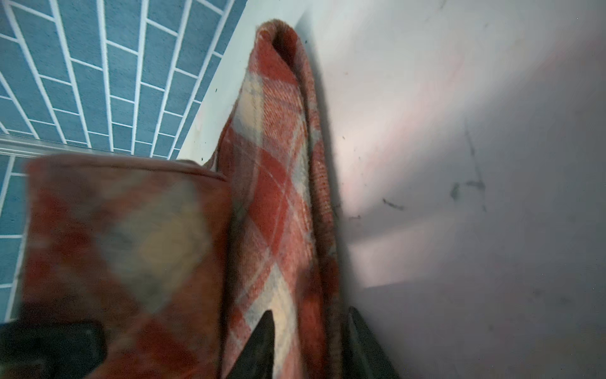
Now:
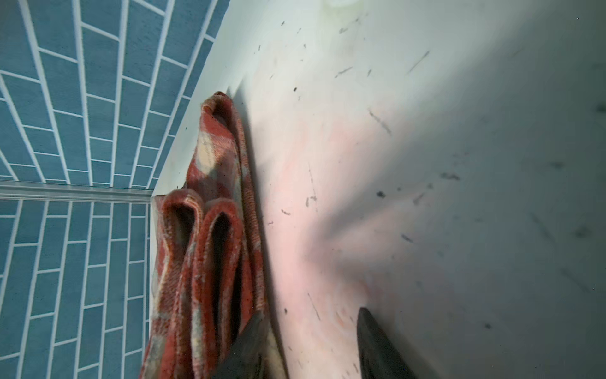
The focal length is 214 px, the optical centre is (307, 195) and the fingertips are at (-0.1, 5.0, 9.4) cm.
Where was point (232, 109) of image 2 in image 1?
[297, 45]
